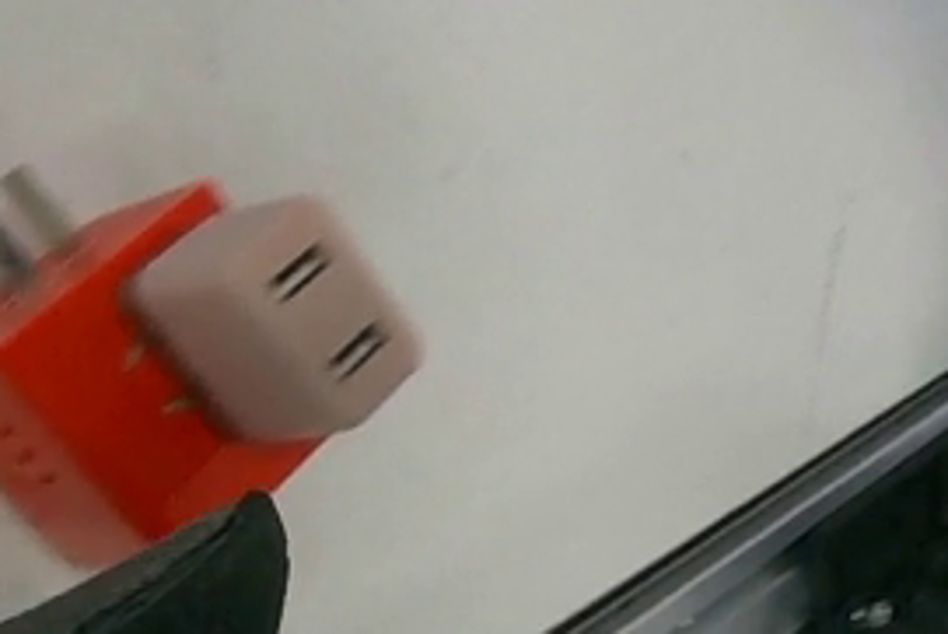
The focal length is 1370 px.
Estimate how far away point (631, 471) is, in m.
0.44
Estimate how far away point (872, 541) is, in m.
0.52
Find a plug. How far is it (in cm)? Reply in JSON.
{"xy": [271, 309], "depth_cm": 23.8}
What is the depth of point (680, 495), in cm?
45.8
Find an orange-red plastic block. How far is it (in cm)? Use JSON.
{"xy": [54, 390], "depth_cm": 25.4}
